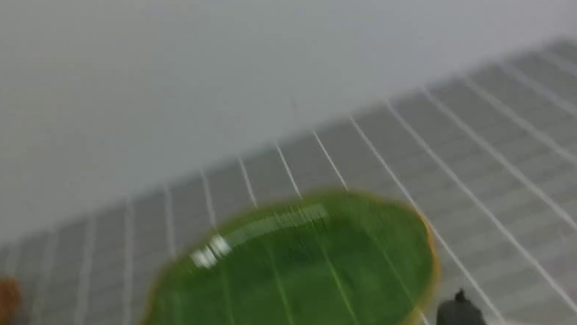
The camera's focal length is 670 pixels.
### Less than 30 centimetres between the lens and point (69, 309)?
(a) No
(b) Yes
(a)

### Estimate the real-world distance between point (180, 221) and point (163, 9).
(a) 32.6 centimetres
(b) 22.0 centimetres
(b)

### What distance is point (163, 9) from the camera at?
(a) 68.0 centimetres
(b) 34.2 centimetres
(a)

